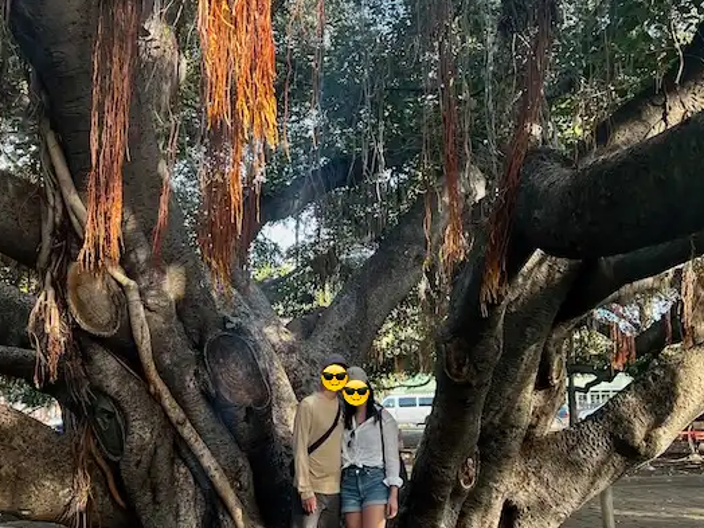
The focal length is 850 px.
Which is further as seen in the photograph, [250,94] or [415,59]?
[415,59]

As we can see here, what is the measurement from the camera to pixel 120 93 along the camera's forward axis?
9.13 ft

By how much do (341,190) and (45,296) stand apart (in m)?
3.50

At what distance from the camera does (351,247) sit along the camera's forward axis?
8357 mm

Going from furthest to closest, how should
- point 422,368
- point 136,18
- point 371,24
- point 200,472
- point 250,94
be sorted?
point 422,368, point 371,24, point 200,472, point 136,18, point 250,94

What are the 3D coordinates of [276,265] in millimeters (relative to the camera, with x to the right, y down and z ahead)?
(-932, 10, 10446)

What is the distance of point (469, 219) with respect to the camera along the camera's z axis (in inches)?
191

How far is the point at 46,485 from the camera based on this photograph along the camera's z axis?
4.39 metres

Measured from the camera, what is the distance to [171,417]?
169 inches

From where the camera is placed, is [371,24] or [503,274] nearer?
[503,274]

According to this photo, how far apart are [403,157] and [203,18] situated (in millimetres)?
4722

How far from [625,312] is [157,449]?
7138 mm

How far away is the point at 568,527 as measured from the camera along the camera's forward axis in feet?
24.0

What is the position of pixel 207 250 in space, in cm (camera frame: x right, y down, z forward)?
(-51, -5, 300)

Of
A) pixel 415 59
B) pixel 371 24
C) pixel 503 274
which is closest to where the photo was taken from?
pixel 503 274

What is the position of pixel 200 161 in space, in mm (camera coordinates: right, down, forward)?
(-508, -344, 2837)

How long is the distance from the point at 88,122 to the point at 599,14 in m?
2.72

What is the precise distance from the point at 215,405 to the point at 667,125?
9.05ft

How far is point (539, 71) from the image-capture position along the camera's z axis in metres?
3.17

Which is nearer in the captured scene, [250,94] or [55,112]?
[250,94]

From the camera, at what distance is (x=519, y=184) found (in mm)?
3519

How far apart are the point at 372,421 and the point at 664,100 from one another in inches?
88.1

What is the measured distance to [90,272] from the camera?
12.8ft
